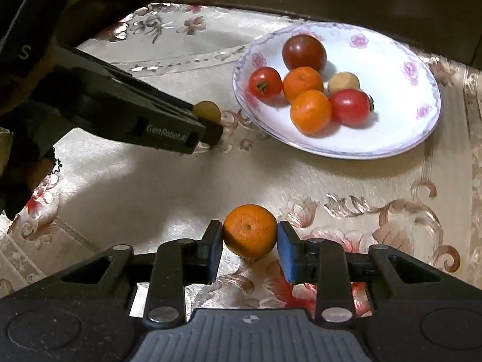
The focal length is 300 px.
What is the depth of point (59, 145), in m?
0.248
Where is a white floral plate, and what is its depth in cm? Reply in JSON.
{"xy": [402, 87], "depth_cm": 24.6}
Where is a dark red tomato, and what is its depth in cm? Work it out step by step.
Position in the image: (302, 51)
Opposite edges: (282, 51), (326, 54)
Size in pixels = √((326 − 282)² + (54 − 51)²) = 44 px
Actual size ≈ 3.9 cm
Depth = focal length × actual size / size in pixels = 300 × 3.9 / 44 = 26.6 cm
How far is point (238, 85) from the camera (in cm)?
23.4
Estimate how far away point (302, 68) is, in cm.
23.5
